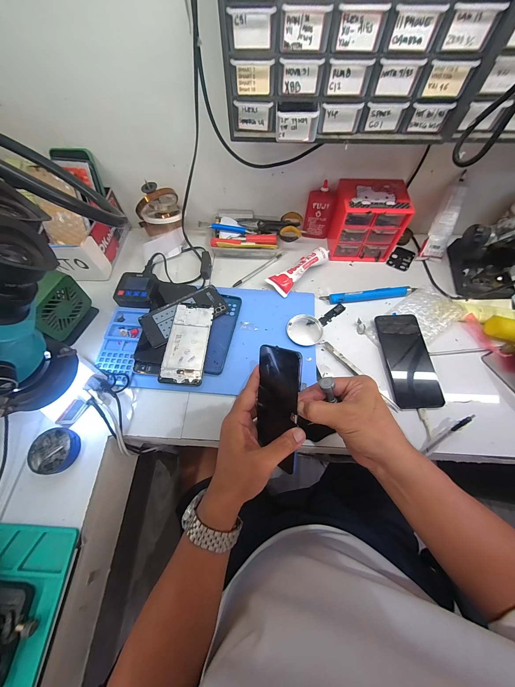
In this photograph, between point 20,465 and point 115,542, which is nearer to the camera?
point 20,465

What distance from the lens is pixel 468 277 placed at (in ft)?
1.683

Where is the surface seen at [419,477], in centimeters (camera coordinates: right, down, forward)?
(17.1, 14.1, 25.9)

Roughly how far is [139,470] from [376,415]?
3.450 feet

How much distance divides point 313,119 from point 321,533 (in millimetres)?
585

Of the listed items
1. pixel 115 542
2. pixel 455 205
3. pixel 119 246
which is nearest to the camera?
pixel 115 542

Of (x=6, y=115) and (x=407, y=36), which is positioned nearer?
(x=407, y=36)

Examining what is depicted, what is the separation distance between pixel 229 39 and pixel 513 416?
63.2 cm

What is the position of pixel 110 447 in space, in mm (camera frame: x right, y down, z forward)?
(-232, 165, 390)

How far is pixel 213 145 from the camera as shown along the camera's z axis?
18.05 inches

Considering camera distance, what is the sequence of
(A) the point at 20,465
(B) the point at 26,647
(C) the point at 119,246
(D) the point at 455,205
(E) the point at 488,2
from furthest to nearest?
1. (C) the point at 119,246
2. (D) the point at 455,205
3. (A) the point at 20,465
4. (B) the point at 26,647
5. (E) the point at 488,2

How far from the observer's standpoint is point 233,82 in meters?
0.293

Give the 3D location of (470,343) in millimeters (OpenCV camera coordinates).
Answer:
(388, 0, 450)

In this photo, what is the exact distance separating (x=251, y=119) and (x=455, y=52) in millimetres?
229

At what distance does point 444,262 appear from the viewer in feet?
1.764

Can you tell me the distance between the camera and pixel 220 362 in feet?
1.409

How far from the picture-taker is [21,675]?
0.896 ft

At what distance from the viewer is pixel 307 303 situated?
0.480 metres

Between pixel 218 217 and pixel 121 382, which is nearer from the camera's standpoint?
pixel 121 382

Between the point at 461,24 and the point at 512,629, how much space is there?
616 millimetres

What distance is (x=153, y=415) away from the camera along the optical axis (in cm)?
40.0

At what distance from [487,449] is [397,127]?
474 mm

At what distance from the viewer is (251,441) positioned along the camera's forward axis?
289mm
